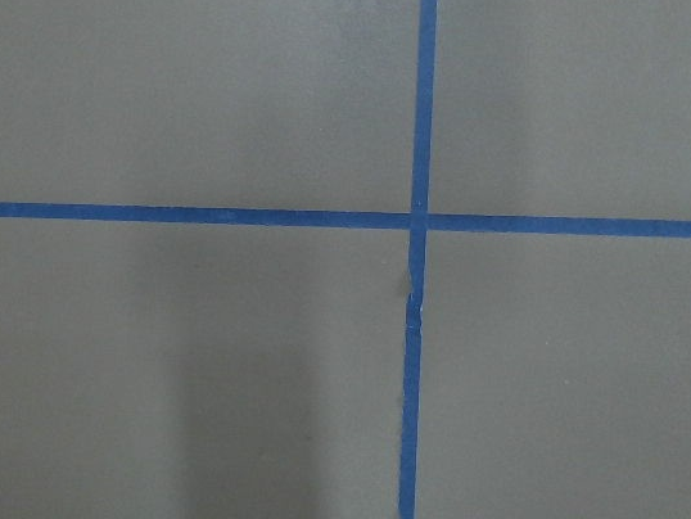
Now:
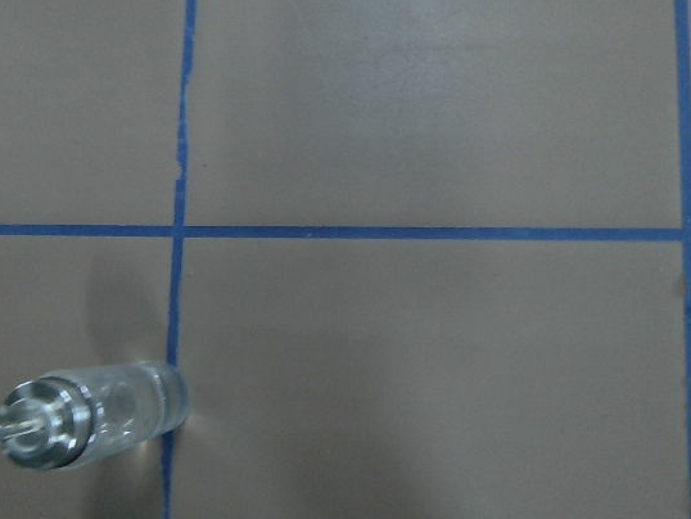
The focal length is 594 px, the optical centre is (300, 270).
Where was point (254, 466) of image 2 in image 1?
out of view
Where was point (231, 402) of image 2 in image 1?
out of view
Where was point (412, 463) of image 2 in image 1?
[95, 486]
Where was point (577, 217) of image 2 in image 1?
[291, 197]
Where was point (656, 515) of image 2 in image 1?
out of view
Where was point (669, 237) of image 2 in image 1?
[396, 223]
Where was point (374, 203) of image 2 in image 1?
[58, 174]
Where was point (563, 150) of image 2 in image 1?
[279, 113]
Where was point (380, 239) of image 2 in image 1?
[65, 219]
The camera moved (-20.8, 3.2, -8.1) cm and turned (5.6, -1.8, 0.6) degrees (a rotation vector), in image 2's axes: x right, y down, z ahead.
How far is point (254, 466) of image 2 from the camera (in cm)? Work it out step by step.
Same point in image 1: out of view, so can't triangulate
Depth ~ 47.8 cm
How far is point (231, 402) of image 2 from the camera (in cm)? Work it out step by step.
Same point in image 1: out of view, so can't triangulate
Depth ~ 48.6 cm
